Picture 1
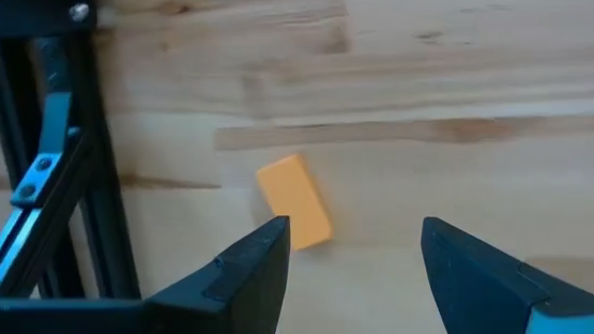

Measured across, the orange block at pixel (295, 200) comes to 3.6 centimeters.
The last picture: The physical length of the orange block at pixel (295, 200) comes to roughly 6.4 centimeters.
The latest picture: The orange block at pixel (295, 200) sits 24.0 centimeters from the camera.
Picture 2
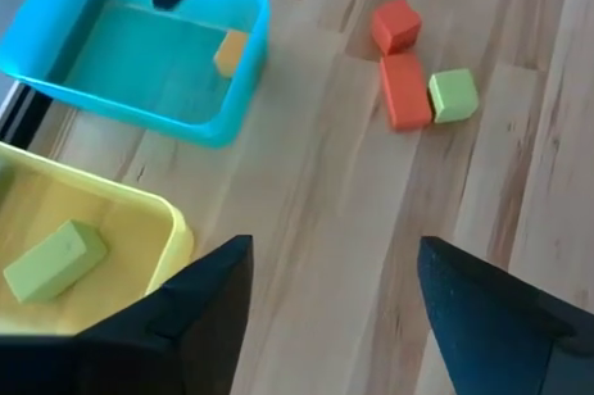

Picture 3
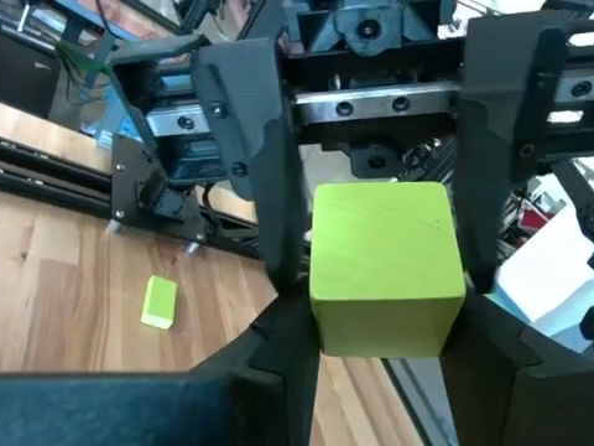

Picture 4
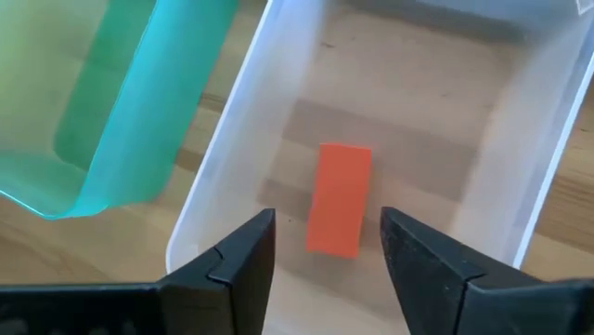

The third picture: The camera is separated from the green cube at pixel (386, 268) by 8.3 centimeters.
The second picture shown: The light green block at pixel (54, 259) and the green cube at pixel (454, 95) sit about 31.9 centimeters from each other.
